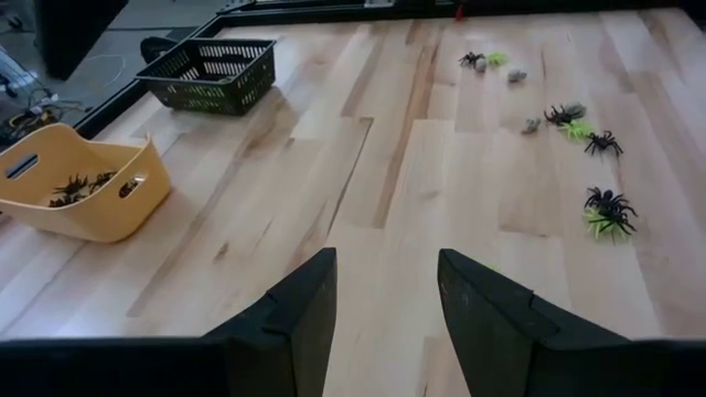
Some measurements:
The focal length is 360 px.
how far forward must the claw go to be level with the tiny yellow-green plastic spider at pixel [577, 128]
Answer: It's 9.6 inches.
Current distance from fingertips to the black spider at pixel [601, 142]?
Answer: roughly 12.0 inches
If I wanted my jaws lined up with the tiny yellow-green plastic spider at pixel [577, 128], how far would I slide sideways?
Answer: 7.8 inches to the right, approximately.
